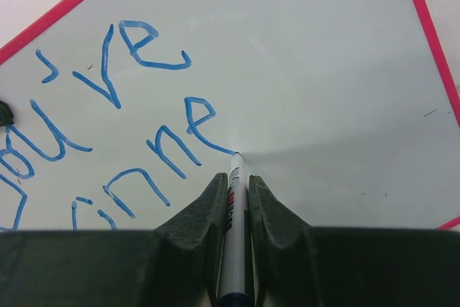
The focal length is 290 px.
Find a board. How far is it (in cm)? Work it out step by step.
Position in the image: (290, 74)
Endpoints: (15, 120), (457, 94)
Apparent span = √((457 − 15)² + (120 − 94)²) = 443 px
Real span ≈ 28.8 cm
Distance from the camera = focal length × real span / apparent span = 290 × 28.8 / 443 = 18.9 cm
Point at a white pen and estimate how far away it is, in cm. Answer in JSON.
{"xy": [236, 269], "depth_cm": 7.9}
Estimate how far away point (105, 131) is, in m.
0.188
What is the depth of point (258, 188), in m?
0.117
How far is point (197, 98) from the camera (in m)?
0.185
